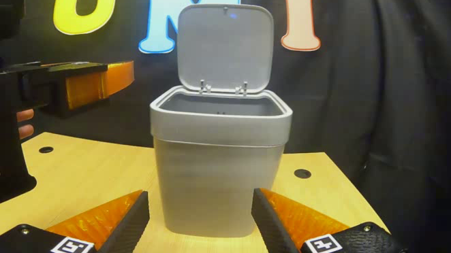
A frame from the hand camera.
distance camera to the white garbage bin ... 26.0cm
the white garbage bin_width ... 18.4cm
